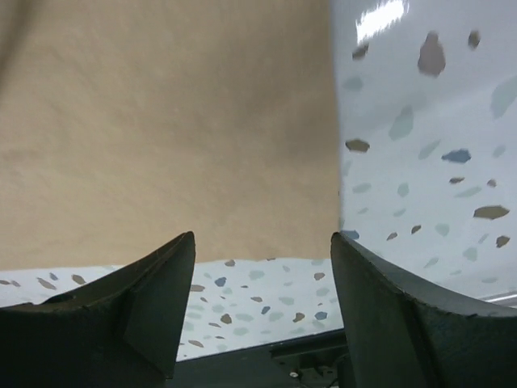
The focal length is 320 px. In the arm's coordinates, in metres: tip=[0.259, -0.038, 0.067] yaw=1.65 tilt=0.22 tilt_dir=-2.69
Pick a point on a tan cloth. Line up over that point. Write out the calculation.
Tan cloth: at (158, 119)
Going straight down, the gripper lands at: (270, 167)
Gap right in the image ~ -0.065 m
Gap up in the image ~ 0.031 m
Image right, in the arm's axes = (cos(yaw), sin(yaw)) = (cos(1.65), sin(1.65)) = (-0.079, 0.997)
Image up, in the arm's axes = (-sin(yaw), cos(yaw)) = (-0.997, -0.079)
Move = gap right * image right + gap up * image up = -0.065 * (-0.079, 0.997) + 0.031 * (-0.997, -0.079) = (-0.026, -0.067) m
New position = tip + move = (0.259, -0.038) + (-0.026, -0.067) = (0.233, -0.105) m
Length of the move = sqrt((-0.026)**2 + (-0.067)**2) = 0.072 m
Lined up before moving (within 0.02 m)? 0.072 >= 0.02, so no
